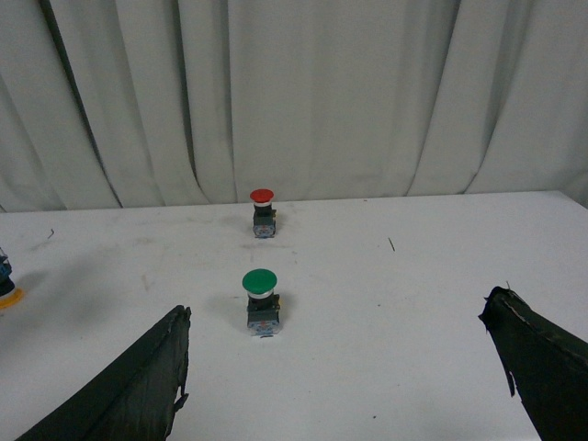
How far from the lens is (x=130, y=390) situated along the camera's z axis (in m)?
0.070

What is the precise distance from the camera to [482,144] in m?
0.650

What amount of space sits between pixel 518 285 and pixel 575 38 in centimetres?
38.7

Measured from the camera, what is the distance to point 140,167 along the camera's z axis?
2.181 feet

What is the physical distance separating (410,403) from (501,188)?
53.3 centimetres

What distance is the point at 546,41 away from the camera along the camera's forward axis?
0.549 meters

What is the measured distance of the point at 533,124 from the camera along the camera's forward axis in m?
0.628

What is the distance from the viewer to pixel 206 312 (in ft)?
1.550

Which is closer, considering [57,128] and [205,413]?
[205,413]

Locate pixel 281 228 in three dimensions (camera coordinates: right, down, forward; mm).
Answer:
(-23, 6, 638)

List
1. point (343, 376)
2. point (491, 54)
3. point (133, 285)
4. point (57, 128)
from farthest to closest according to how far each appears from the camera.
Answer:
point (57, 128) > point (491, 54) > point (133, 285) > point (343, 376)

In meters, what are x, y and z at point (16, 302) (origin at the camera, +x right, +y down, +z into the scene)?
(-0.385, 0.107, 0.500)

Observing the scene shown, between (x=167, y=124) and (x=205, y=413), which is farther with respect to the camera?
(x=167, y=124)

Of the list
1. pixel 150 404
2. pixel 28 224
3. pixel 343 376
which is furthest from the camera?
pixel 28 224

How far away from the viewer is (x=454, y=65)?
1.848ft

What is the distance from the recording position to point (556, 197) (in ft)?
2.342

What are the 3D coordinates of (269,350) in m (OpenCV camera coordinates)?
(-0.029, 0.143, 0.417)

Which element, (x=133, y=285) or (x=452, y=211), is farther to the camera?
(x=452, y=211)

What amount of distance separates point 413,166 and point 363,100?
0.165 m

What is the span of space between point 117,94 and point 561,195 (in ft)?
2.768

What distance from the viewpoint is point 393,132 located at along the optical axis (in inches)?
24.93

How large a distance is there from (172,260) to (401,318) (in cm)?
35.1

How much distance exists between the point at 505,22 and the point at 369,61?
209 millimetres
